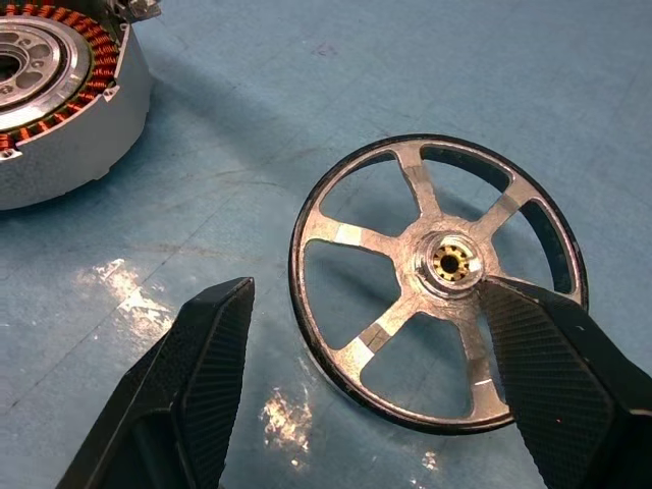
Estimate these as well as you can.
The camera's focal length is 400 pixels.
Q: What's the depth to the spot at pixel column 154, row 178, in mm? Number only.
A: 155
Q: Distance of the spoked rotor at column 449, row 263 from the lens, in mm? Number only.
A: 120
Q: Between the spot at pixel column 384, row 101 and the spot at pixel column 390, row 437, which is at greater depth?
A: spot at pixel column 384, row 101
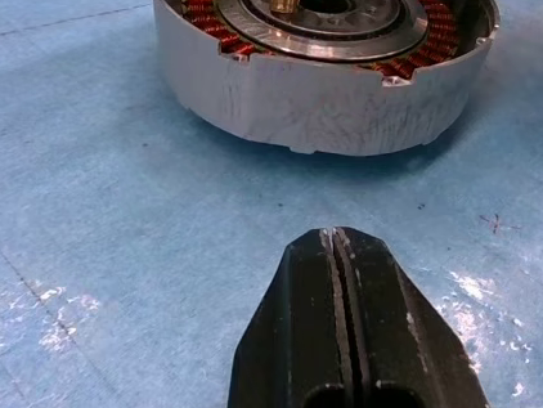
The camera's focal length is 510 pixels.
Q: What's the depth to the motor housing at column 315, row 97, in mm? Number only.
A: 114
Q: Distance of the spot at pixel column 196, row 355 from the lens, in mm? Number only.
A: 100
